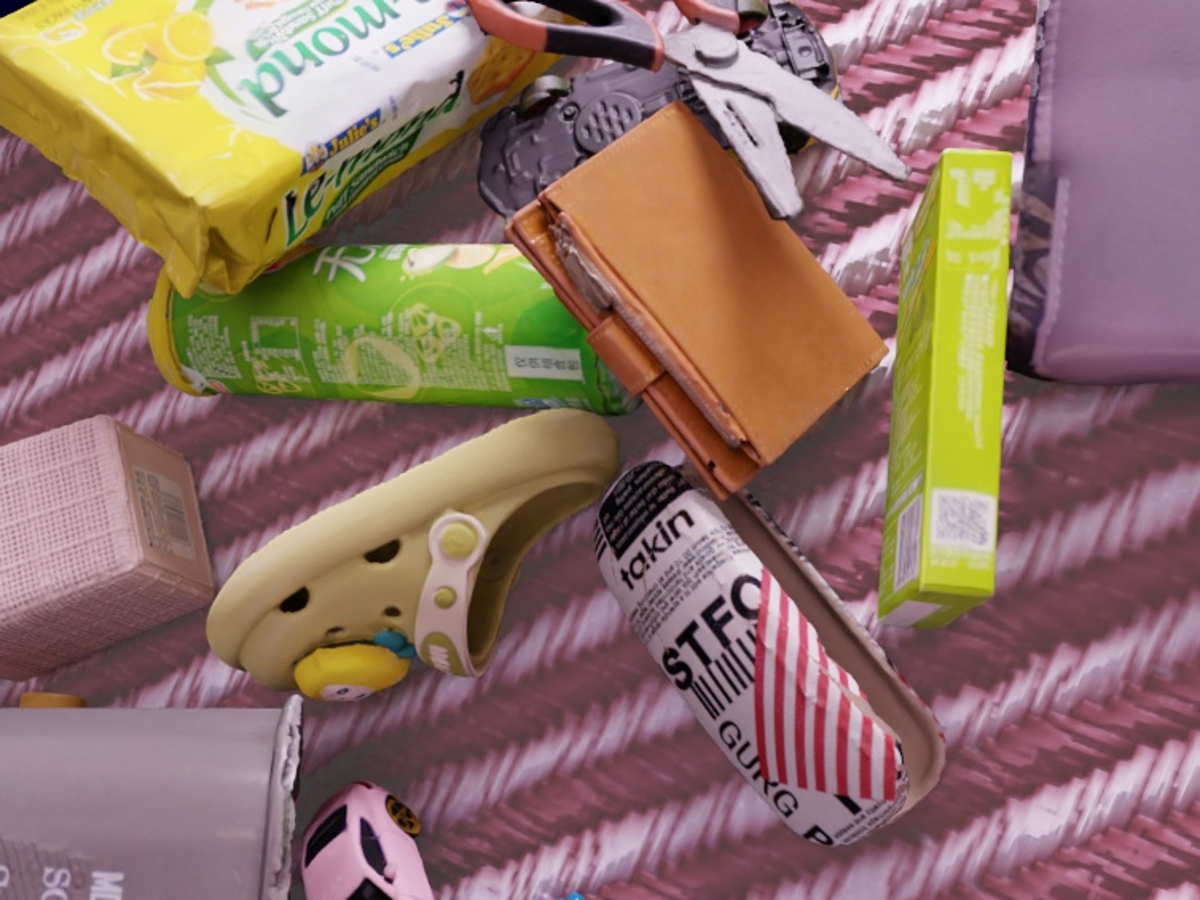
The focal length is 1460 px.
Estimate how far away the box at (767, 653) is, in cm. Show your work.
Opposite edges: (621, 474), (895, 818)
Real span parallel to the image plane ~ 16.9 cm
Span in the image = sqrt((895 - 621)**2 + (818 - 474)**2) = 440 px
Distance from the camera = focal length * real span / span in the image = 1460 * 16.9 / 440 = 56.1 cm
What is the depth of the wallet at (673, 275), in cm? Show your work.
Opposite edges: (582, 163), (802, 436)
Real span parallel to the image plane ~ 13.3 cm
Span in the image = sqrt((802 - 582)**2 + (436 - 163)**2) = 351 px
Distance from the camera = focal length * real span / span in the image = 1460 * 13.3 / 351 = 55.3 cm
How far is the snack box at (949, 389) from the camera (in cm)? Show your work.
Opposite edges: (961, 150), (934, 628)
Real span parallel to the image plane ~ 17.3 cm
Span in the image = sqrt((961 - 934)**2 + (628 - 150)**2) = 479 px
Distance from the camera = focal length * real span / span in the image = 1460 * 17.3 / 479 = 52.7 cm
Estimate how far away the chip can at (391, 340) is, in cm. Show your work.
Opposite edges: (147, 309), (585, 331)
Real span parallel to the image plane ~ 18.9 cm
Span in the image = sqrt((585 - 147)**2 + (331 - 309)**2) = 439 px
Distance from the camera = focal length * real span / span in the image = 1460 * 18.9 / 439 = 62.9 cm
